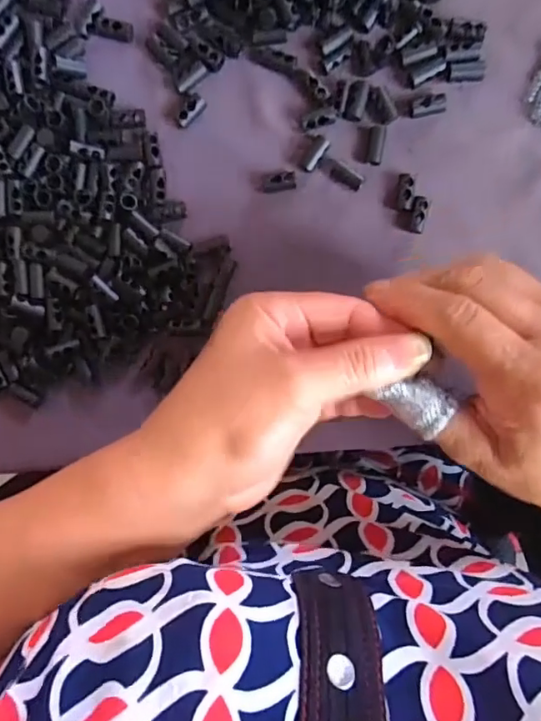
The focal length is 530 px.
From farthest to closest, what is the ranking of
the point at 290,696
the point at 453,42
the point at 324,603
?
the point at 453,42 > the point at 324,603 > the point at 290,696

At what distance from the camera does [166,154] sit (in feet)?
0.971

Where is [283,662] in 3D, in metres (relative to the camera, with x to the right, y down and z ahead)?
(0.004, 0.101, 0.173)

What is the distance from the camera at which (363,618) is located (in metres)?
0.193

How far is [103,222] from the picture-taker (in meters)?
0.285

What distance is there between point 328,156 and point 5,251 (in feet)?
0.595

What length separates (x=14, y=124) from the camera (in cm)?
28.3

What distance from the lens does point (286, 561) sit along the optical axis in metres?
0.240

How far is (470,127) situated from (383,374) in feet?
0.539

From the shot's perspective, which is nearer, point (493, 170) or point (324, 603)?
point (324, 603)

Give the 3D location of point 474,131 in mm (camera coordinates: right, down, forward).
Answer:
(108, -121, 292)

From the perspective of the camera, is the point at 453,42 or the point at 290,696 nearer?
the point at 290,696

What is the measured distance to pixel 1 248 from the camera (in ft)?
0.945

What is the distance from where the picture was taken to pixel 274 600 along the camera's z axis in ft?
0.632

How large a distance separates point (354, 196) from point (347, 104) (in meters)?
0.047

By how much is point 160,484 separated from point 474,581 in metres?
0.140

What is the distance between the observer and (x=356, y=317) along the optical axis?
228mm

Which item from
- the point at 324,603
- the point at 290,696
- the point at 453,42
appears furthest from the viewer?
the point at 453,42

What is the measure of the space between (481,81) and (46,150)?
9.08 inches

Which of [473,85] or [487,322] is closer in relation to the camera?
[487,322]

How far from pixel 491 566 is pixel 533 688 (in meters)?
0.077

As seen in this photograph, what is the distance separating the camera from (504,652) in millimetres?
184

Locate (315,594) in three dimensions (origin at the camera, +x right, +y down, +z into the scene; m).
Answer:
(0.017, 0.090, 0.200)
